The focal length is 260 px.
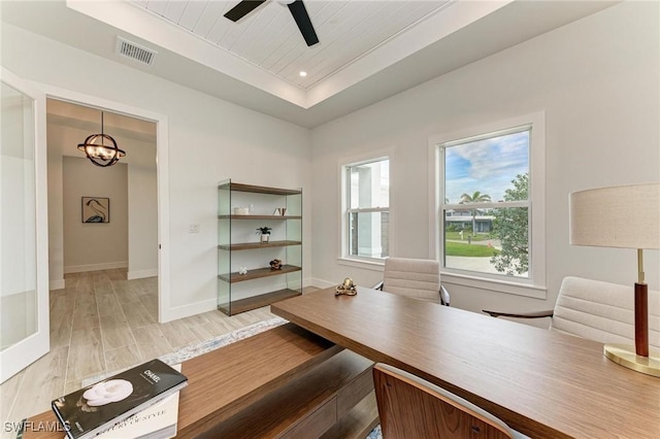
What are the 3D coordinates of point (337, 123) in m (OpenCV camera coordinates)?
(0.13, -1.62, 4.37)

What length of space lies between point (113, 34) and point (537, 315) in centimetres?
420

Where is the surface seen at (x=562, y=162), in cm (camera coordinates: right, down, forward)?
(206, -51, 230)

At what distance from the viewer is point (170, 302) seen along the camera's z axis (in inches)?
128

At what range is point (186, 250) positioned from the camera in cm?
340

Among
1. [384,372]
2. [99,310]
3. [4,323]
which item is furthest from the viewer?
[99,310]

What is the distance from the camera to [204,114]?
11.7 ft

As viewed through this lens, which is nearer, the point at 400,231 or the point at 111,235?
the point at 400,231

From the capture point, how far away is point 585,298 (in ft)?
5.16

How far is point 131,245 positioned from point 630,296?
298 inches

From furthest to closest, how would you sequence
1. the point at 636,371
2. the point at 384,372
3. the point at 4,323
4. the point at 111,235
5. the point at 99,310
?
the point at 111,235, the point at 99,310, the point at 4,323, the point at 636,371, the point at 384,372

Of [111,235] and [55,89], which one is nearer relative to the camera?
[55,89]

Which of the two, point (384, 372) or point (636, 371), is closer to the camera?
point (384, 372)

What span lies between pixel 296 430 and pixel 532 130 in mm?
3018

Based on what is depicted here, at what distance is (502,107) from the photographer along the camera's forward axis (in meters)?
2.63

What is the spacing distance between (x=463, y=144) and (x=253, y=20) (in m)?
2.58

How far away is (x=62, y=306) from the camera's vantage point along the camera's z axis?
3.70 meters

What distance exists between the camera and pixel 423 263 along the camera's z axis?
2633mm

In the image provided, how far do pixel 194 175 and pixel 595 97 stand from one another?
424 cm

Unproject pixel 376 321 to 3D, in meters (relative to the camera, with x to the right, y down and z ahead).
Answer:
(0.27, 0.58, 1.50)

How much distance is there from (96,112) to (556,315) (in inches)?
257

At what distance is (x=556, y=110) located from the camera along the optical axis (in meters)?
2.33

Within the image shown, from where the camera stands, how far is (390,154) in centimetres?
360
